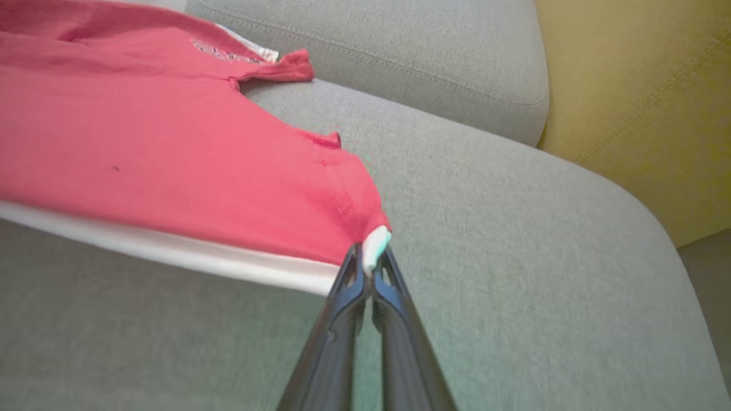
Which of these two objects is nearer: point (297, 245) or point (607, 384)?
point (297, 245)

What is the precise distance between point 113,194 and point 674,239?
707 millimetres

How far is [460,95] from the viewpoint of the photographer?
1.230 ft

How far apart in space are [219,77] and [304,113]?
0.248 ft

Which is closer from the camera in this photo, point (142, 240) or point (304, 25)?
point (142, 240)

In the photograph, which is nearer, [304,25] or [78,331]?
[78,331]

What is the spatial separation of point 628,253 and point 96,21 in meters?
0.503

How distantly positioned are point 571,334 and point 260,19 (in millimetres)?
470

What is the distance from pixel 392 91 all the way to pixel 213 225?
31.6cm

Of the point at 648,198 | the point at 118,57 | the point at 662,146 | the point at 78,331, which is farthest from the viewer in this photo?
the point at 648,198

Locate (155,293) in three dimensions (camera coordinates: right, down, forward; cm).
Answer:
(-10.7, 3.3, 14.0)

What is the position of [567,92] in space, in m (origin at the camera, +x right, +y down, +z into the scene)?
(0.298, -0.200, 0.406)

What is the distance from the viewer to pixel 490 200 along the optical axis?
0.225 meters

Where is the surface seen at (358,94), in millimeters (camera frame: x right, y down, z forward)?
(-8, -132, 277)

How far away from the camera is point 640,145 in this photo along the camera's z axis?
0.335 meters

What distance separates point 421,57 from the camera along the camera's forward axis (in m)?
0.365

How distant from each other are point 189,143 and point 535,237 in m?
0.254

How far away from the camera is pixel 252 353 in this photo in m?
0.137

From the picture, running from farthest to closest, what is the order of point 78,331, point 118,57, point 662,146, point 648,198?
point 648,198
point 662,146
point 118,57
point 78,331

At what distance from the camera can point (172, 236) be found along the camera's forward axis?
143 mm

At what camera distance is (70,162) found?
0.151 meters

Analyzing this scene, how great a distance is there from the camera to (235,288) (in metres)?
0.149

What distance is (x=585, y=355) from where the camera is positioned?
0.177 meters
